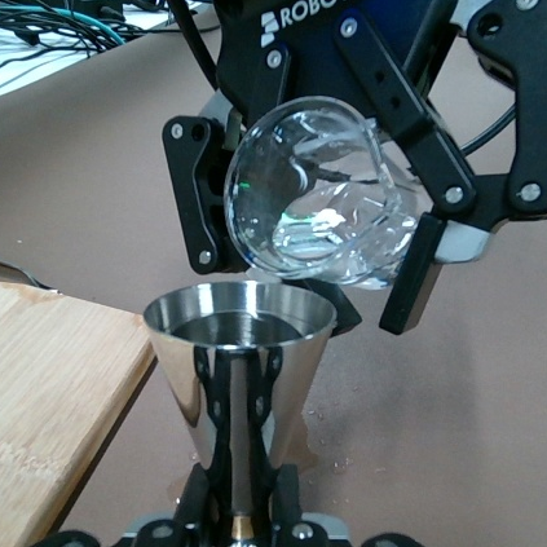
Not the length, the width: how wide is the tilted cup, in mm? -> 66
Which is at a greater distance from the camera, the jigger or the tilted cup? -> tilted cup
